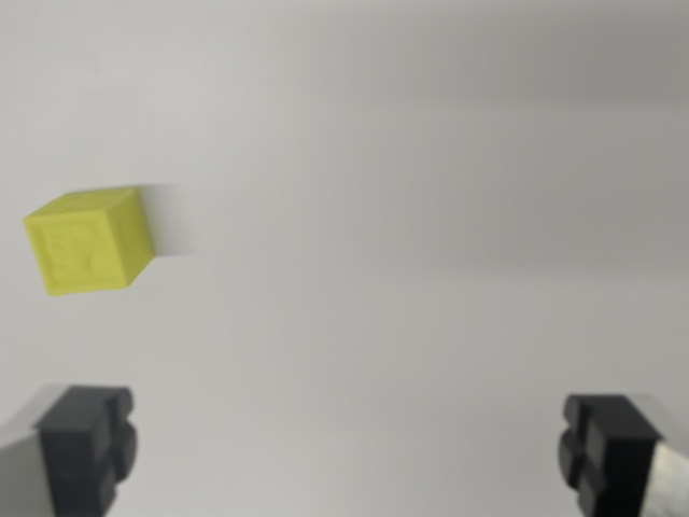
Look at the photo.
Is the yellow cube at <88, 241> out past 20 centimeters from the camera?
=> Yes.
Guess how far pixel <382, 107> is from the lens. In cm, please. Digits only.
=> 36.2
From where the camera stands, is pixel <287, 15> or pixel <628, 346> closer?
=> pixel <287, 15>
Which is nearer to the camera, would you say: pixel <420, 347> or pixel <458, 105>?
=> pixel <458, 105>
what is distance of pixel <180, 396> to the camera
In cm, please. Digits only.
=> 43.6
So how far is pixel <458, 105> from the yellow cube at <88, 241>, in cm? Digits only.
=> 25.2
What depth would a depth sensor at the camera report for pixel <266, 217>, in cm? Digits only.
=> 38.7
